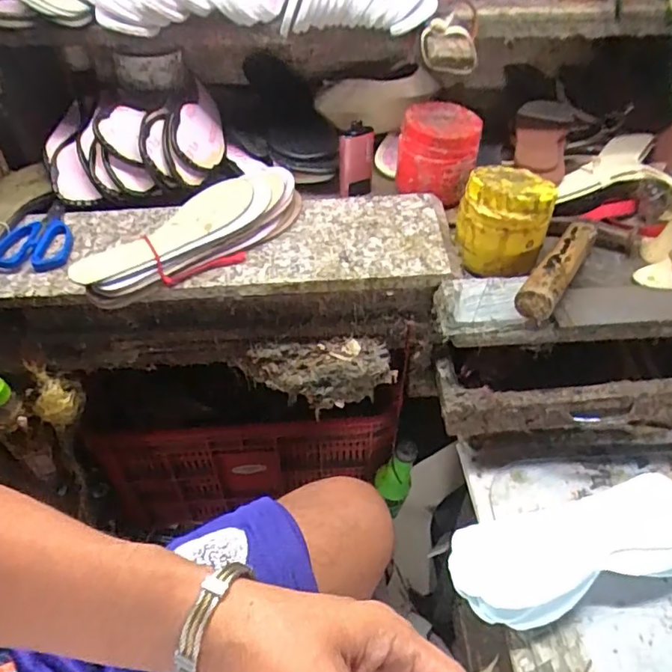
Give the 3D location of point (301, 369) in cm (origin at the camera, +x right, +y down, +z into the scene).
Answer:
(-3.9, 3.8, 62.2)

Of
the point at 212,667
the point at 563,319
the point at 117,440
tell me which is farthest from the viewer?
the point at 117,440

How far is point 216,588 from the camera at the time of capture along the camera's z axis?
0.904ft

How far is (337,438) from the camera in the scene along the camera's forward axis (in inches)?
34.79

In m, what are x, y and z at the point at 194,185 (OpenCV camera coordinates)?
(-0.179, -0.192, 0.697)

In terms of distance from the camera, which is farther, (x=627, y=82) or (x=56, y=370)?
(x=627, y=82)

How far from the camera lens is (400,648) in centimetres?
26.6

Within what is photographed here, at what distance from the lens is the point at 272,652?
0.25 m

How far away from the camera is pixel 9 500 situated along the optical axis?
0.33m

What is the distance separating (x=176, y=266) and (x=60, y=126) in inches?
14.23

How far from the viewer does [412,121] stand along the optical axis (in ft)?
2.19

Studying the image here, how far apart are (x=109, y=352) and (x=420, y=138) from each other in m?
0.44

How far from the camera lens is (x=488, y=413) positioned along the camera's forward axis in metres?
0.58

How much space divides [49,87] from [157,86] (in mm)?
213

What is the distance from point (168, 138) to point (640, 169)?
1.887ft

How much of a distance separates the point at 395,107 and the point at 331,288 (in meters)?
0.36

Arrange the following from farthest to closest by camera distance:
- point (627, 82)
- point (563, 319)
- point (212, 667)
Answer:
point (627, 82)
point (563, 319)
point (212, 667)

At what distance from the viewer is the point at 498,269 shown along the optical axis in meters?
0.61

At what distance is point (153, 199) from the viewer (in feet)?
2.28

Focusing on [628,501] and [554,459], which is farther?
[554,459]

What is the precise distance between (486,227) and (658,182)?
0.28 m

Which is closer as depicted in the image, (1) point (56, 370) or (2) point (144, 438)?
(1) point (56, 370)

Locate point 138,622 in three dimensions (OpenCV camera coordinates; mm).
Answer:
(-101, 145, 279)
